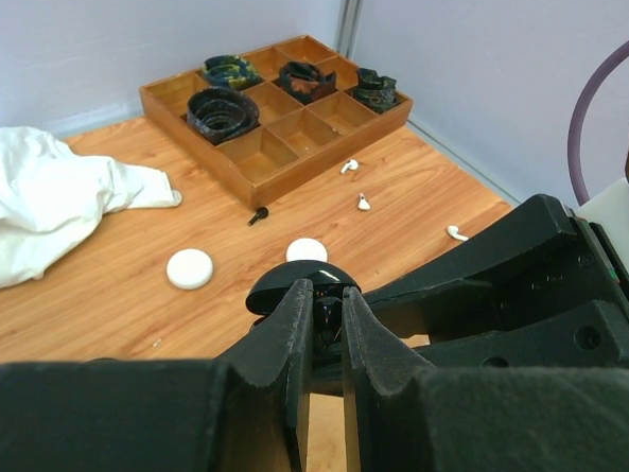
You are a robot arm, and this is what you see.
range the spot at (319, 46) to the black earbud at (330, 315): 73.1 cm
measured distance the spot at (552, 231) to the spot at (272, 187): 41.9 cm
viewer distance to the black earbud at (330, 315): 15.5 cm
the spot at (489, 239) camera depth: 17.0 cm
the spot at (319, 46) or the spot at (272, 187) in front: the spot at (272, 187)
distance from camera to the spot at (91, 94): 61.4 cm
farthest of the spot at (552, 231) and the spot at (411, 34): the spot at (411, 34)
